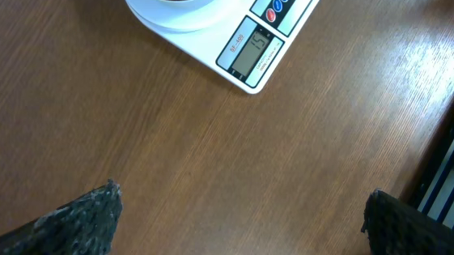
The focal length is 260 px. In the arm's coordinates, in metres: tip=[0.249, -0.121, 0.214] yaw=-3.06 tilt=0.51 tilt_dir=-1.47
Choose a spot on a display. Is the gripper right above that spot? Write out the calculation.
Display: at (258, 41)
Going straight down, the gripper lands at: (248, 148)
Error right in the picture ~ 0.011 m
Error up in the picture ~ 0.125 m
Picture right, in the arm's axes = (cos(yaw), sin(yaw)) = (cos(-3.06), sin(-3.06)) = (-0.997, -0.082)
Picture up, in the arm's axes = (-sin(yaw), cos(yaw)) = (0.082, -0.997)
Move = error right * picture right + error up * picture up = 0.011 * (-0.997, -0.082) + 0.125 * (0.082, -0.997) = (-0.001, -0.126) m
Goal = tip + move = (0.249, -0.121) + (-0.001, -0.126) = (0.248, -0.247) m
Distance to move = sqrt((-0.001)**2 + (-0.126)**2) = 0.126 m
Lined up (within 0.02 m)? 0.126 >= 0.02, so no
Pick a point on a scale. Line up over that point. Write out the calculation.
Scale: at (236, 32)
Going straight down, the gripper lands at: (248, 148)
Error right in the picture ~ -0.014 m
Error up in the picture ~ 0.135 m
Picture right, in the arm's axes = (cos(yaw), sin(yaw)) = (cos(-3.06), sin(-3.06)) = (-0.997, -0.082)
Picture up, in the arm's axes = (-sin(yaw), cos(yaw)) = (0.082, -0.997)
Move = error right * picture right + error up * picture up = -0.014 * (-0.997, -0.082) + 0.135 * (0.082, -0.997) = (0.025, -0.133) m
Goal = tip + move = (0.249, -0.121) + (0.025, -0.133) = (0.274, -0.254) m
Distance to move = sqrt(0.025**2 + (-0.133)**2) = 0.135 m
Lined up already (within 0.02 m)? 0.135 >= 0.02, so no
